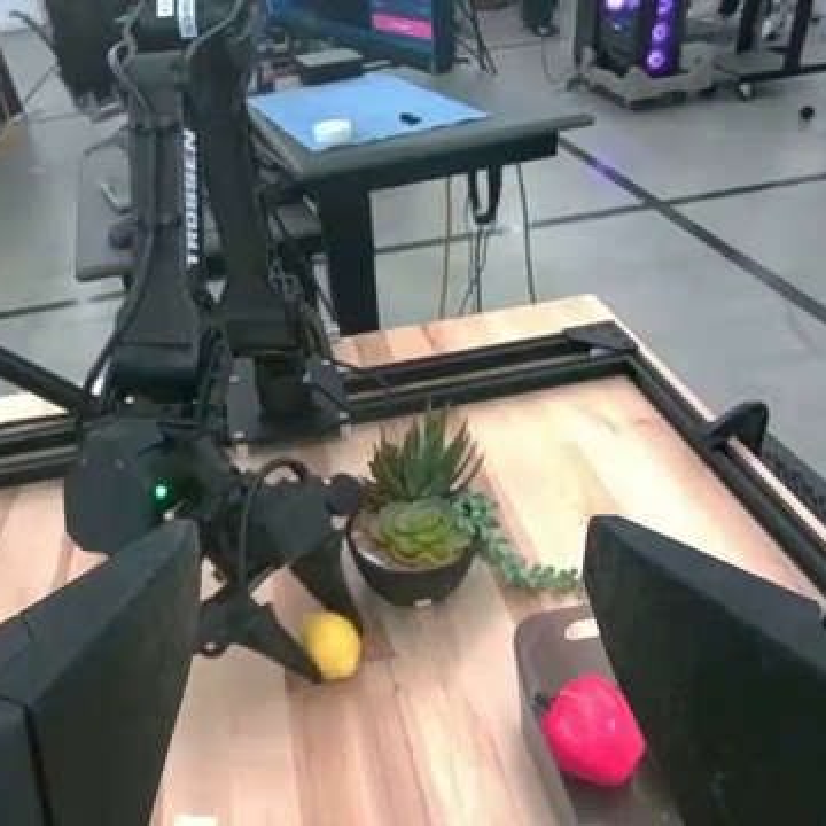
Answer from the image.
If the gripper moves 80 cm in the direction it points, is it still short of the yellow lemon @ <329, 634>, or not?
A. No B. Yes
A

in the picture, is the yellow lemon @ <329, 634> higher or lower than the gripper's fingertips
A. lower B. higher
A

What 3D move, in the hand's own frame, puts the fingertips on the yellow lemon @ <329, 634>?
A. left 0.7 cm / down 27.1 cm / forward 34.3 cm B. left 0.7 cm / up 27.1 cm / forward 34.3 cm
A

